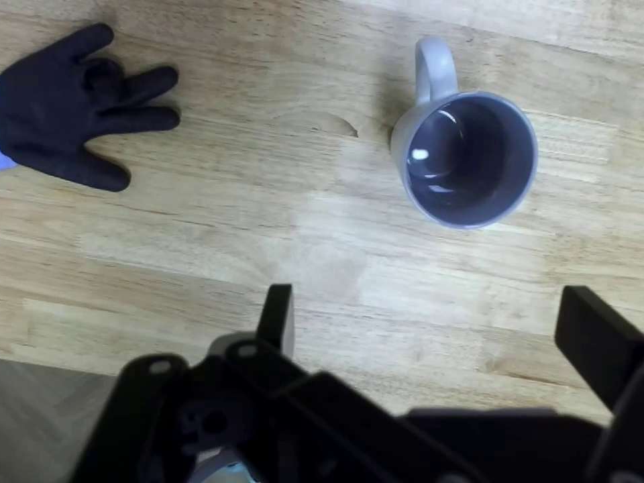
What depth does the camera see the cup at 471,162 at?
The cup at 471,162 is at a depth of 0.401 metres.
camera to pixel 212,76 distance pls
Seen from the camera, pixel 212,76 lies at a depth of 0.411 metres.
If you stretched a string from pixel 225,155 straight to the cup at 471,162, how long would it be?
Pixel 225,155 and the cup at 471,162 sit about 0.208 metres from each other.
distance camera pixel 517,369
From the viewpoint of this photo, pixel 517,369 is 0.489 metres away.
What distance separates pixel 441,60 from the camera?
The camera is separated from pixel 441,60 by 0.304 metres.
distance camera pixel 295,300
The distance from the camera to pixel 295,300 is 0.471 metres.
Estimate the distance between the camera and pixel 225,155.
The distance from the camera to pixel 225,155 comes out to 0.430 metres.
